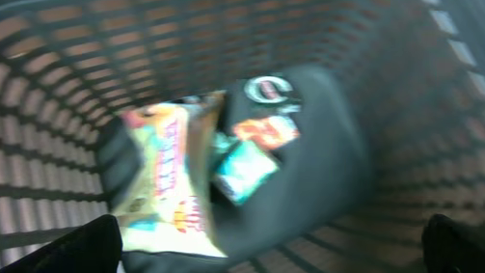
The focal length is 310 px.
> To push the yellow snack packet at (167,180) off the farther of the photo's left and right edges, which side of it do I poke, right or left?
left
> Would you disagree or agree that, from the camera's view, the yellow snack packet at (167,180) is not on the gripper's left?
disagree
